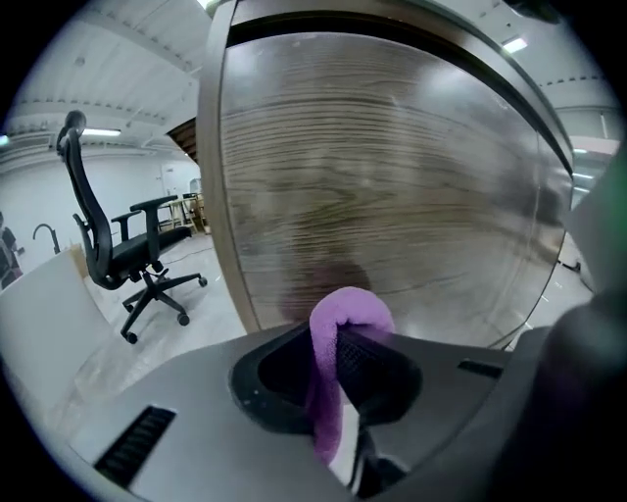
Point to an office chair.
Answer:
(128,244)

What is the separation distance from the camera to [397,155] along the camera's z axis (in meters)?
0.074

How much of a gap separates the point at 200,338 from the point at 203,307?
0.778 feet

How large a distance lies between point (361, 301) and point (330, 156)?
92 mm

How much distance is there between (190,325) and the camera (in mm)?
576

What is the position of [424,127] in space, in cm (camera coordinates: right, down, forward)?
(7.0, -7.9, 6.6)

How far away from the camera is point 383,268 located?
3.91 inches

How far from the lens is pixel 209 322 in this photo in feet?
2.005

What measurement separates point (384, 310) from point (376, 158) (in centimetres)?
10.0

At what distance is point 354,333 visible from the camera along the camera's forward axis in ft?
0.264

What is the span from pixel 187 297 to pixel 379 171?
118.0 cm

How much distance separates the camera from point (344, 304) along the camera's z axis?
0.303 ft

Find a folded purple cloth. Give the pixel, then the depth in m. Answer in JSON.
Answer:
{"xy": [341, 320], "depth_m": 0.089}

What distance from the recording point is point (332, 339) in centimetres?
8.6

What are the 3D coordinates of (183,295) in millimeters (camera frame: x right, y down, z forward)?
(-906, 314, 783)

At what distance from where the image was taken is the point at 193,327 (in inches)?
22.12

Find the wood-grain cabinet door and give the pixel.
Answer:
(392,175)
